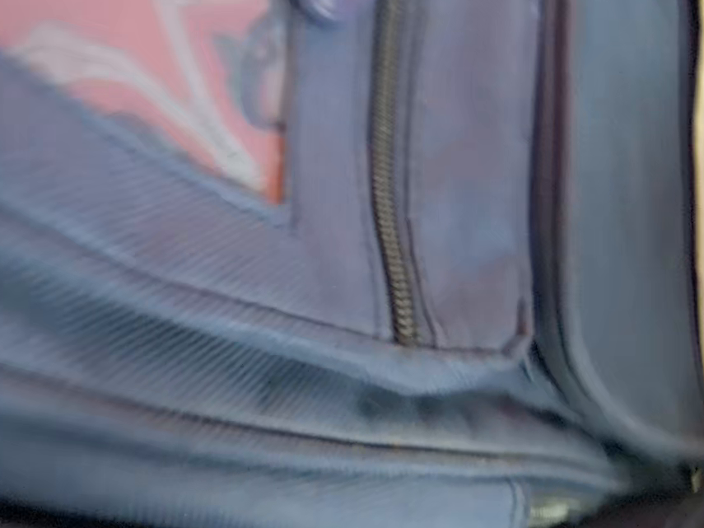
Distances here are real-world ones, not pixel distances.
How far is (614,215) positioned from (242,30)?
11.7cm

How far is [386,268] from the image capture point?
0.104 meters

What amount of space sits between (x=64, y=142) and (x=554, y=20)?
0.462 feet

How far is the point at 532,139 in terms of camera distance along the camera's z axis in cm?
15.0

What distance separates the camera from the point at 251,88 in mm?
94

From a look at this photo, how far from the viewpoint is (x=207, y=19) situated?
9.0 centimetres

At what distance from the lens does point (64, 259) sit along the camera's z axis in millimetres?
62

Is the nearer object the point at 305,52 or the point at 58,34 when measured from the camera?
the point at 58,34

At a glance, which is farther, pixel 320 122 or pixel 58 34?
pixel 320 122

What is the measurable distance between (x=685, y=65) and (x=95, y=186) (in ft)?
0.747

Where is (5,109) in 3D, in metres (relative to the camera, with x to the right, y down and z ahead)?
(-0.041, -0.017, 0.062)

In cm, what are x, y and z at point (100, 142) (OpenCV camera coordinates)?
(-3.3, -1.5, 6.9)

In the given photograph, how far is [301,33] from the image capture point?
0.341 feet

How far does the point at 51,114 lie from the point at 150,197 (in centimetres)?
1.5

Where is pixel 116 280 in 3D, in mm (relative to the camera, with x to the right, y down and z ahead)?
(-30, 2, 66)

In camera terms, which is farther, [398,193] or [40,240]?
[398,193]

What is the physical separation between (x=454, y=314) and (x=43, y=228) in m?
0.077

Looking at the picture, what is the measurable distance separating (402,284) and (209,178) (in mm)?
41

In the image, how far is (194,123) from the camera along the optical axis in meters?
0.084

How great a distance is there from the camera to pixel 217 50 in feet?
0.296

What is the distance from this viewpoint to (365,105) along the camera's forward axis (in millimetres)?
110
